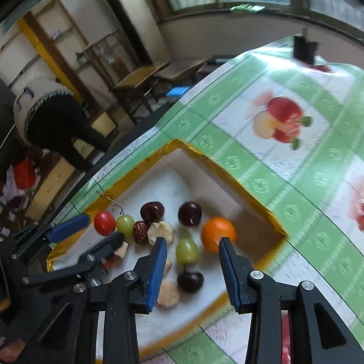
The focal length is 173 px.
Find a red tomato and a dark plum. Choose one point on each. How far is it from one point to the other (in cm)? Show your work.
Red tomato: pixel (104, 223), depth ≈ 18.0 cm
Dark plum: pixel (190, 213), depth ≈ 18.9 cm
Gap in the image plane ≈ 9.9 cm
Depth gap = 18.9 − 18.0 = 0.9 cm
Distance = √(gap in the image plane² + depth gap²) = √(9.9² + 0.9²) = 9.9 cm
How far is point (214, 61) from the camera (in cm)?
89.2
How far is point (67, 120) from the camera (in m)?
0.806
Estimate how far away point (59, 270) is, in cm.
9.1
